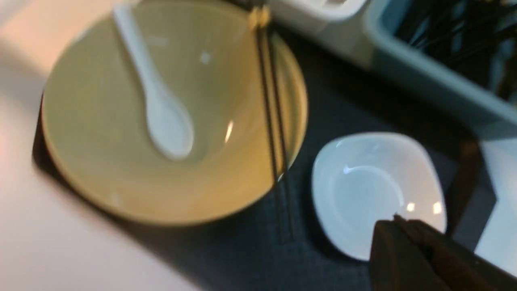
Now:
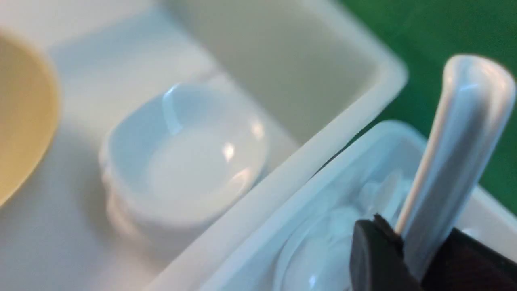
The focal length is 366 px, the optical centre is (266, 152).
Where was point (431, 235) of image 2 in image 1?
on the gripper
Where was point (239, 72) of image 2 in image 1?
out of view
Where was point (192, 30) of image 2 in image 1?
out of view
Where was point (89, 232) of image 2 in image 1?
out of view
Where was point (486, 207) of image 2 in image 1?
out of view
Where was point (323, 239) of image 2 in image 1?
out of view
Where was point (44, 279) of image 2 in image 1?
out of view
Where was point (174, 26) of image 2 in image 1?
out of view
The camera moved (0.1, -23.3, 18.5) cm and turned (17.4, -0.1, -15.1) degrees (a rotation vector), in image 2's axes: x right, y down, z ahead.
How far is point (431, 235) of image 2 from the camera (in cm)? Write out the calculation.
Match in image 1: it moves with the camera, so can't triangulate
Depth by eye ≈ 10.1 cm
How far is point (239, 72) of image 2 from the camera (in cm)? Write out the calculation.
Match in image 1: out of view, so can't triangulate
Depth by eye ≈ 47.1 cm
